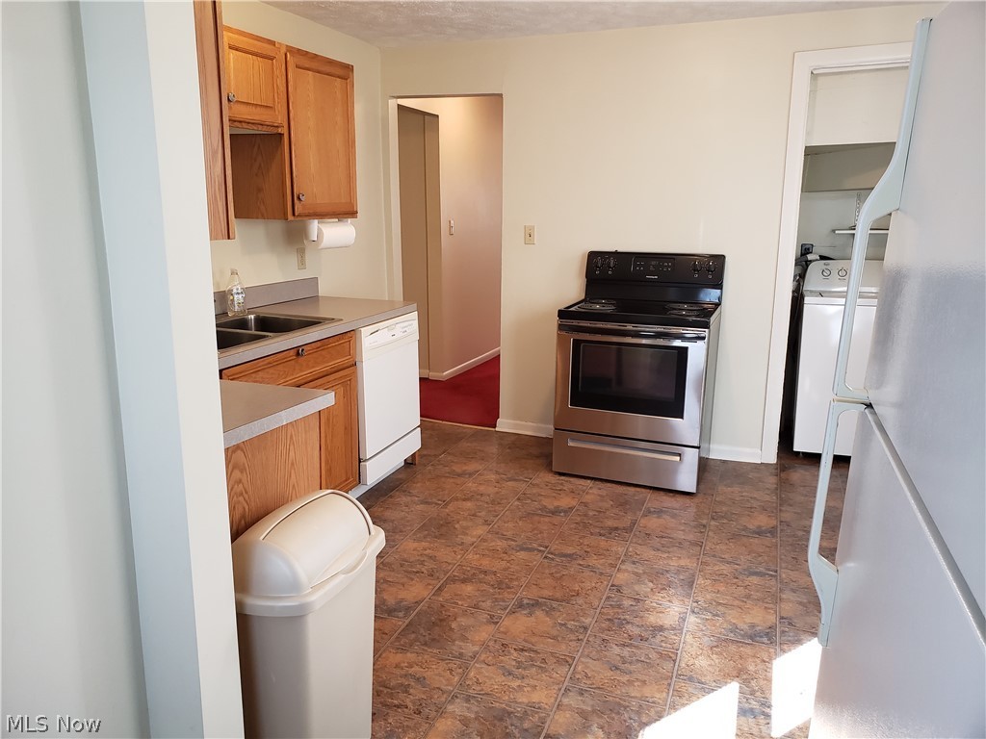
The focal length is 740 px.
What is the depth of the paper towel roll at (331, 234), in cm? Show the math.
Edge pixels: (305, 233), (356, 233)
True size ≈ 25.9 cm
Size in pixels = 356 - 305 = 51 px
Distance = focal length · true size / size in pixels = 740 · 25.9 / 51 = 375.8 cm
